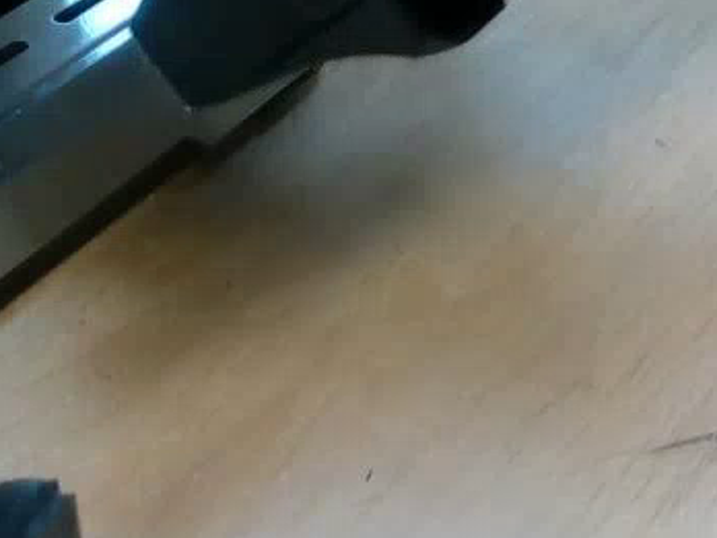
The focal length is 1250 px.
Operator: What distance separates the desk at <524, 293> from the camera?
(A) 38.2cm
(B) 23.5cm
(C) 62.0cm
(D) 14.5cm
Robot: A
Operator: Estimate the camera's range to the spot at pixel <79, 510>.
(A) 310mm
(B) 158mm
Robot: A
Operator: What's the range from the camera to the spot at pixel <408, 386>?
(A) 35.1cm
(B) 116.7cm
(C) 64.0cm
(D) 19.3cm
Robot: A
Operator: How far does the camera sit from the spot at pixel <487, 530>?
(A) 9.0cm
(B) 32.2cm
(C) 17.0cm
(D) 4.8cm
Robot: B
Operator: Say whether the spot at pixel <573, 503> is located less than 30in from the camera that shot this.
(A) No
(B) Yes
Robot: B
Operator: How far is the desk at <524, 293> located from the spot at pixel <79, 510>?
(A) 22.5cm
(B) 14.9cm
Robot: B
